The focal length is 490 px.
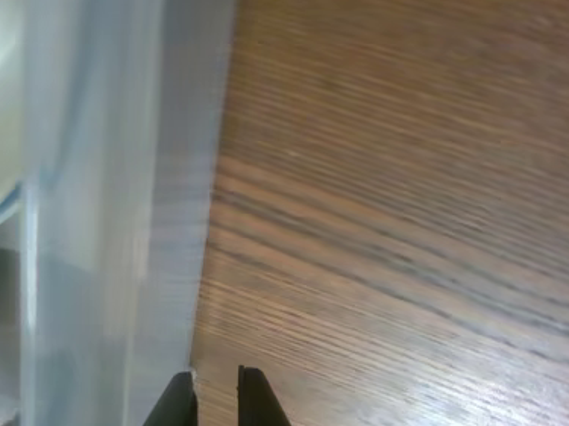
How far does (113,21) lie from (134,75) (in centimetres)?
1.9

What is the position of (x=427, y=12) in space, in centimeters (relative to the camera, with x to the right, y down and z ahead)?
(4.4, -6.3, 16.4)

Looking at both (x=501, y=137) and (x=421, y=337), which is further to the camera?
(x=421, y=337)

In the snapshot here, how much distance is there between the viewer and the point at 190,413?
0.078 m

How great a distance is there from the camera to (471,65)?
0.549 ft

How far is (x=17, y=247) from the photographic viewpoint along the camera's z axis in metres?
0.191

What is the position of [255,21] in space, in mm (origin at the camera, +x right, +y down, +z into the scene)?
(-10, -65, 168)

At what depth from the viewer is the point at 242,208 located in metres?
0.185

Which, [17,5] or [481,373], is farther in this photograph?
[481,373]

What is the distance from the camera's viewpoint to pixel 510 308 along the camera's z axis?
0.614 feet

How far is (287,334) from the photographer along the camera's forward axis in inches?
7.77

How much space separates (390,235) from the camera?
184mm

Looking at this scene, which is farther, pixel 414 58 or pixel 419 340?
pixel 419 340

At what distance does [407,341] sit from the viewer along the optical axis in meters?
0.193

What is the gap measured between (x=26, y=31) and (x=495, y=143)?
165 millimetres

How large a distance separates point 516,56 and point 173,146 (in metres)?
0.115

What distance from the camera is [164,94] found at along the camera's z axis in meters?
0.173

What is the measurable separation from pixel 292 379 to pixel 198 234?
7.2 cm

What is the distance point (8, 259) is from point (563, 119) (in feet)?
0.690

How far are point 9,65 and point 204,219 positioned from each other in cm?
9.1

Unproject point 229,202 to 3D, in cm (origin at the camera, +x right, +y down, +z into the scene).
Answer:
(-2.1, -0.4, 18.5)
